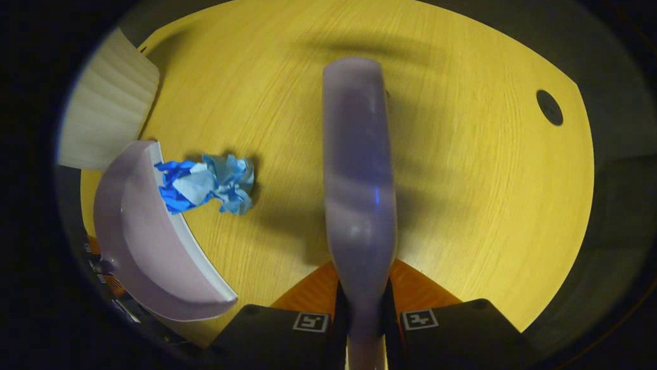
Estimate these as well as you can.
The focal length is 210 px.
In this picture, how far from the camera is the point at column 272, row 212? Reply in plain English.
The point at column 272, row 212 sits about 17.5 cm away.

Compare the depth of the point at column 269, row 206 and the point at column 371, row 258; which is closer to the camera? Reply in plain English.
The point at column 371, row 258 is the nearer one.

Which is farther from the spot the photo was taken from, the point at column 422, row 165 or the point at column 229, row 46? Reply in plain English.
The point at column 229, row 46 is further away.

What is the distance between the camera and the point at column 298, row 254? Reply in plain English.
Looks like 17.2 cm.

Let me know the depth of the point at column 414, row 142. Reply in plain English.
Looks like 16.3 cm.

